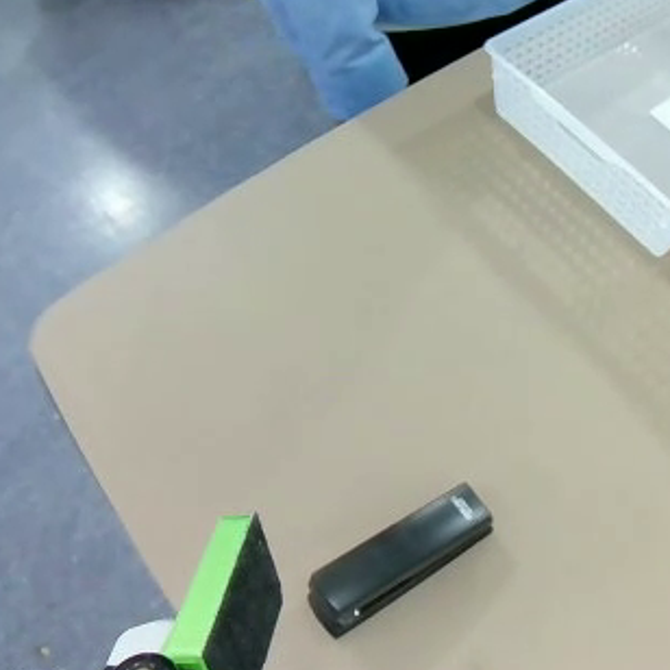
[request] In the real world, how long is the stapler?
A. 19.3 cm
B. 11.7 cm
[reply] B. 11.7 cm
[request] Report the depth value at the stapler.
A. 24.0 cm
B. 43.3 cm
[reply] B. 43.3 cm
